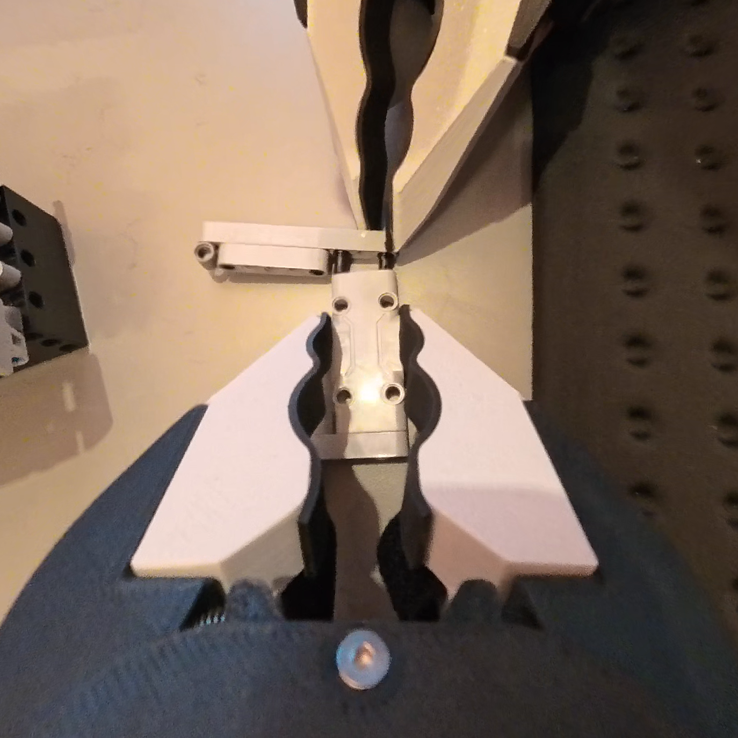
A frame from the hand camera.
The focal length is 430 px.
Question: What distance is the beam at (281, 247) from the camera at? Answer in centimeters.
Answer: About 15.4 cm from the camera.

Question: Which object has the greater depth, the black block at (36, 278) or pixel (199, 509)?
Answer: Looks like the black block at (36, 278).

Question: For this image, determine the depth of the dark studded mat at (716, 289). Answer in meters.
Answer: 0.130 m or so.

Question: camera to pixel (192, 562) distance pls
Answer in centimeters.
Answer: Pixel (192, 562) sits about 6.4 cm away.

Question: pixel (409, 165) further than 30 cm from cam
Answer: no

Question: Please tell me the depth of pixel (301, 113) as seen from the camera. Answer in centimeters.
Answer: About 17.3 cm.

